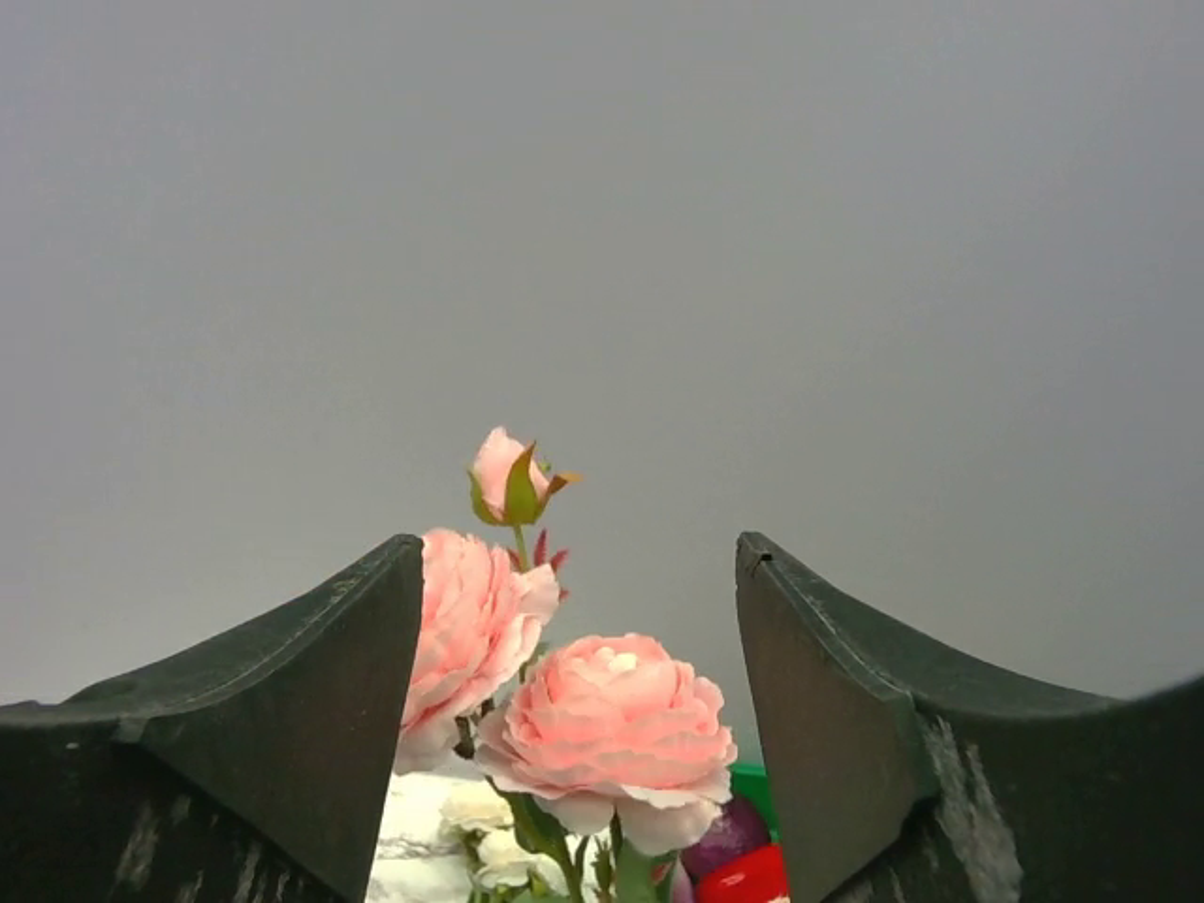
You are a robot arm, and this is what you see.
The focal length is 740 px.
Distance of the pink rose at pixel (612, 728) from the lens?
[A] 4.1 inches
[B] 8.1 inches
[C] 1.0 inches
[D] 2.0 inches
[B] 8.1 inches
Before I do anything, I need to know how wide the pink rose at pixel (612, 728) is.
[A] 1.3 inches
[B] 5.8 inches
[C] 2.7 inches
[C] 2.7 inches
